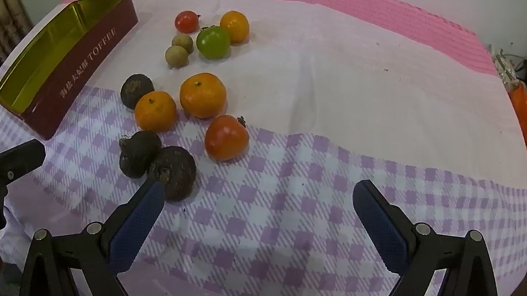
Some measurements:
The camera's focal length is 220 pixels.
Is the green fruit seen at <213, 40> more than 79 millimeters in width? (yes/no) No
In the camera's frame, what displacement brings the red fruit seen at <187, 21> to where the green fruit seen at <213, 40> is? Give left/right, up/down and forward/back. 42 millimeters right, then 41 millimeters down, then 33 millimeters back
